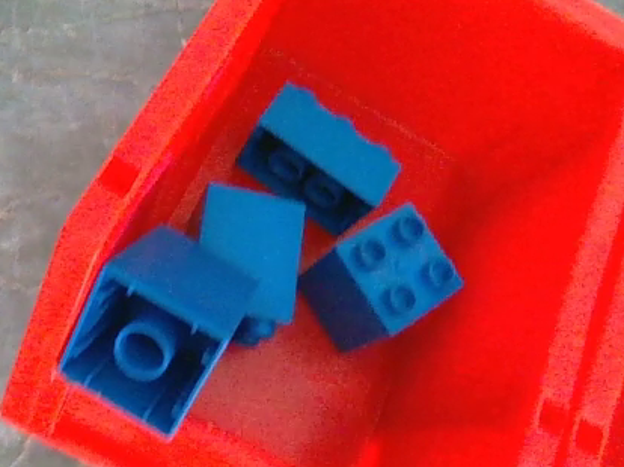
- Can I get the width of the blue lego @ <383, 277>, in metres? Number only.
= 0.032
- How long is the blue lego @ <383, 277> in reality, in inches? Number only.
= 1.8
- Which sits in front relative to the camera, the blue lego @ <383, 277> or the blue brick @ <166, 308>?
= blue brick
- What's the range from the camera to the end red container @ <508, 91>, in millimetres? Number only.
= 199
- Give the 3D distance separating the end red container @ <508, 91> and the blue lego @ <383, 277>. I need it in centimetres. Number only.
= 8.2
